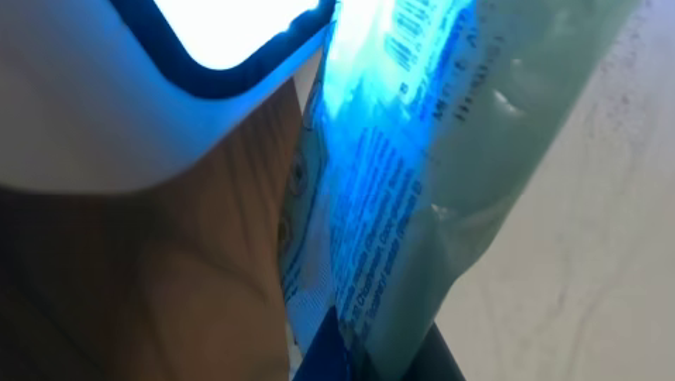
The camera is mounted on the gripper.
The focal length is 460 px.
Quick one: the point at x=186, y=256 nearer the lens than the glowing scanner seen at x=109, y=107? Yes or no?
No
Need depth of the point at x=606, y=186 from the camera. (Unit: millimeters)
177
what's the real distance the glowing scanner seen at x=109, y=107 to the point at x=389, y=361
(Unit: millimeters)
69
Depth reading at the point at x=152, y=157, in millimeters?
102
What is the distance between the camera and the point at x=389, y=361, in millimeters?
72
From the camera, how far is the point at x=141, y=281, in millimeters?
180
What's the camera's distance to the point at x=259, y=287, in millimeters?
249
